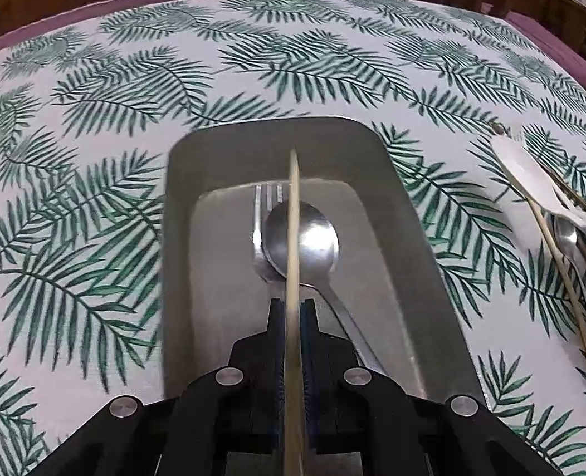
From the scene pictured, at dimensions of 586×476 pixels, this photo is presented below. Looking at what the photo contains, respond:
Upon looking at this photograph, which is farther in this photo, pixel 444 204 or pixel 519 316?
pixel 444 204

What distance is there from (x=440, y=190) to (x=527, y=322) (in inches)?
4.69

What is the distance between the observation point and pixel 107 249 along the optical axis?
204 mm

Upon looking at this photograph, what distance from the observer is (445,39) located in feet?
1.393

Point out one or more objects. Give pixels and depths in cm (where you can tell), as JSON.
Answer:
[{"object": "pale chopstick", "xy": [292, 268]}, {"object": "metal spoon", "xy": [313, 245], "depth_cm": 18.5}, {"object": "tray", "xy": [182, 268]}]

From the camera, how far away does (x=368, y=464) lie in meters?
0.058

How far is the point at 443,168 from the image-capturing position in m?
0.258

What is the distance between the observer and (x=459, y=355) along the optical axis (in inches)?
5.16

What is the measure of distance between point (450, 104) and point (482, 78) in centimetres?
11.6

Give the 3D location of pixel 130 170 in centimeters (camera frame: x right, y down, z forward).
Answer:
(-12.7, -5.2, 24.2)

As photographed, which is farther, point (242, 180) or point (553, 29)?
point (553, 29)

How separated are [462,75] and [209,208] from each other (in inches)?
13.77

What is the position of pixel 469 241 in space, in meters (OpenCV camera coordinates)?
(0.125, 0.003, 0.220)

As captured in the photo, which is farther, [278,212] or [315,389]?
[278,212]

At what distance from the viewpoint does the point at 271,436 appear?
69 millimetres

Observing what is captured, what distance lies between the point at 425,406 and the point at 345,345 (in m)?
0.031

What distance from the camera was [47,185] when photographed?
23.1cm

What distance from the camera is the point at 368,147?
0.658ft
